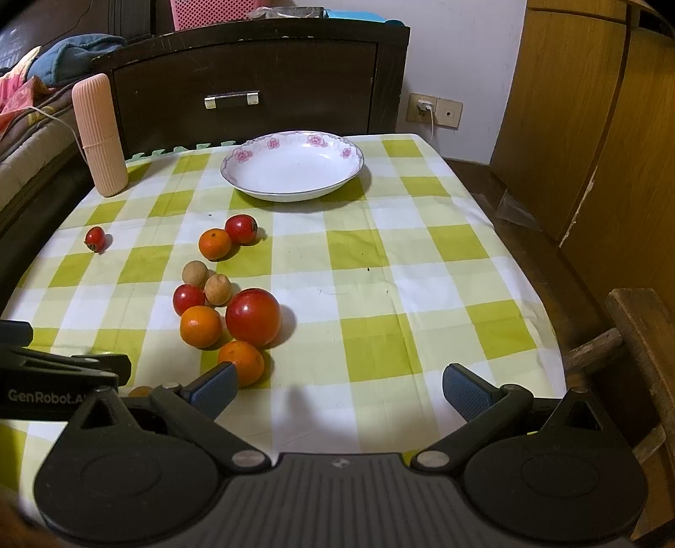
Prompt: Tell me if the spot at pixel (139, 296) is beyond 5 inches from the camera. Write 1 for yes and 0 for no.
Response: 1

Prompt: Quick one: depth of the spot at pixel (187, 261)? Give it in inches.
Response: approx. 11.4 inches

Prompt: I need to know: is the spot at pixel (320, 302) nearer the camera than the spot at pixel (399, 63) is? Write 1 for yes and 0 for no.
Response: 1

Prompt: The spot at pixel (139, 296) is how far from the spot at pixel (399, 63)? Give it in inches.
Response: approx. 18.9 inches

Prompt: How much distance separates the camera from the spot at pixel (173, 236)? Give it in inches.
Response: approx. 12.3 inches

Prompt: The spot at pixel (320, 302) to the spot at pixel (173, 236), how far? Give it in inches.
Response: approx. 7.5 inches

Prompt: depth of the spot at pixel (341, 142)
Give it in inches.
Response: approx. 16.1 inches

